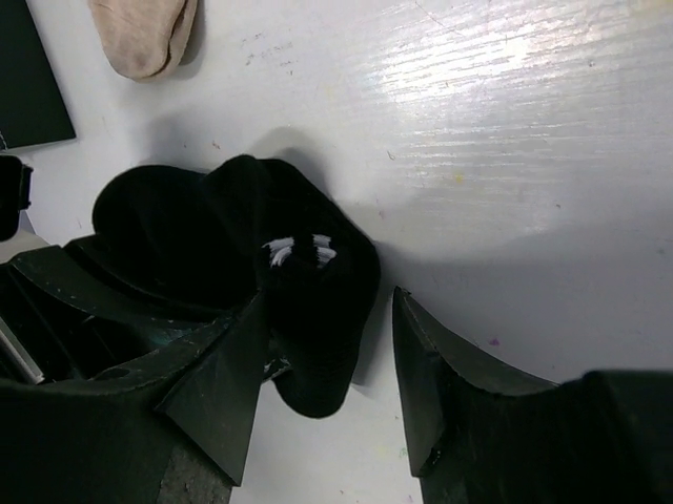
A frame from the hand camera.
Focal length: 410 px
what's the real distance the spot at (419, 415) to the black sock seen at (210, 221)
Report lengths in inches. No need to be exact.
approx. 5 inches
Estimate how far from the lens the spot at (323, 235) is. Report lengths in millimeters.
approx. 148 millimeters
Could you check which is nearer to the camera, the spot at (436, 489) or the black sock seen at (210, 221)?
the spot at (436, 489)
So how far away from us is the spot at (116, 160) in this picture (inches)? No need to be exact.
approx. 11 inches
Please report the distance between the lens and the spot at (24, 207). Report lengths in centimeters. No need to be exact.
approx. 21 centimeters
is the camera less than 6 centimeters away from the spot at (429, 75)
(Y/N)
N
